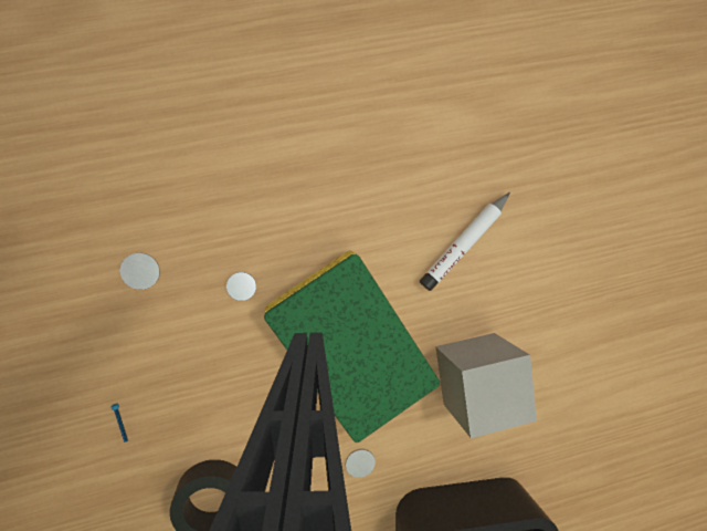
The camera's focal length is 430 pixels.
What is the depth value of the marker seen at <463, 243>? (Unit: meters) About 0.297 meters from the camera.
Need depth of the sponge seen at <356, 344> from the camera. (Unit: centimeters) Looks like 28.0 centimeters.
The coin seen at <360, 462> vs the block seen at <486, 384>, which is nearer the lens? That would be the block.
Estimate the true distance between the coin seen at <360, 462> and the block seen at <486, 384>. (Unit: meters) My estimate is 0.115 meters.
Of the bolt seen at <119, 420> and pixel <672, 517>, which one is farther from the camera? Pixel <672, 517> is farther.
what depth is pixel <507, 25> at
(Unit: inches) Around 11.4 inches.
